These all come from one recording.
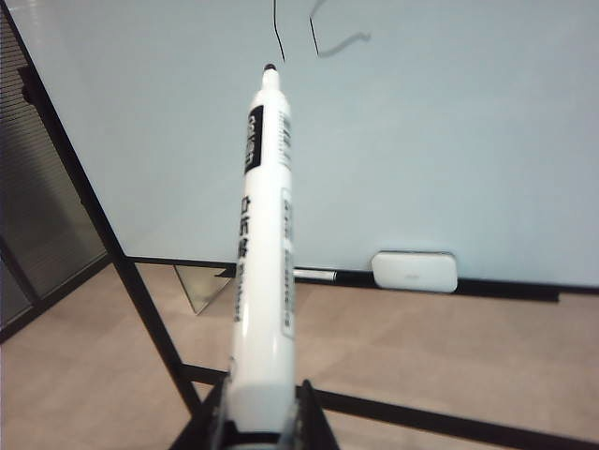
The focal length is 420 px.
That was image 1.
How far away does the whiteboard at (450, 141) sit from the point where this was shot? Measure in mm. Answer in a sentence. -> The whiteboard at (450, 141) has a depth from the camera of 567 millimetres.
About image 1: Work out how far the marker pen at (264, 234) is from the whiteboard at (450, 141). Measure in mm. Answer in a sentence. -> The 3D distance between the marker pen at (264, 234) and the whiteboard at (450, 141) comes to 516 millimetres.
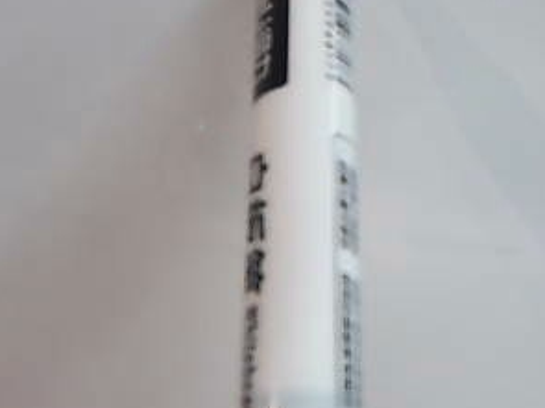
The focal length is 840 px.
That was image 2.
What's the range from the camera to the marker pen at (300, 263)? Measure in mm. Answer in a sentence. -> The picture puts the marker pen at (300, 263) at a depth of 102 millimetres.
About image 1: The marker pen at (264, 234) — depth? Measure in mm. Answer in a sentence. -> The camera depth at the marker pen at (264, 234) is 107 millimetres.
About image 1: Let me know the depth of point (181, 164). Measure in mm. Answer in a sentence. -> By my estimate, point (181, 164) is 795 millimetres from the camera.
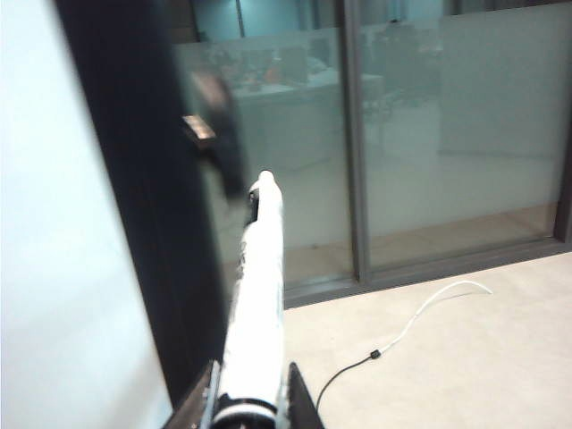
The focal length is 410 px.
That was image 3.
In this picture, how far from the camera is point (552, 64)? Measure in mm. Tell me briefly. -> The distance from the camera to point (552, 64) is 1655 millimetres.
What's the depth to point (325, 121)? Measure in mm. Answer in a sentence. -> In this image, the depth of point (325, 121) is roughly 1591 millimetres.
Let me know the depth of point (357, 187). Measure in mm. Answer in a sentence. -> The estimated depth of point (357, 187) from the camera is 1694 millimetres.
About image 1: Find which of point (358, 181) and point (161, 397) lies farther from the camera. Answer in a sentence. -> Comparing point (358, 181) with point (161, 397), the object at greater depth is point (161, 397).
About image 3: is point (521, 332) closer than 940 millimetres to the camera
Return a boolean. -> False
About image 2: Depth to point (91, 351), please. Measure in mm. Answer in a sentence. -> The distance between the camera and point (91, 351) comes out to 216 millimetres.
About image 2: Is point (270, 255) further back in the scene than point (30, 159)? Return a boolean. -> False
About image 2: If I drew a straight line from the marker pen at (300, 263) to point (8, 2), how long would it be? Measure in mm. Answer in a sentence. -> In the real scene, the marker pen at (300, 263) and point (8, 2) are separated by 109 millimetres, point to point.
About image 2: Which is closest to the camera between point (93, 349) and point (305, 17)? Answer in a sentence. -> Looking at point (93, 349) and point (305, 17), the camera sits closer to point (305, 17).
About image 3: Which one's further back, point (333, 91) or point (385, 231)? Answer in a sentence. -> Of point (333, 91) and point (385, 231), the more remote from the camera is point (385, 231).
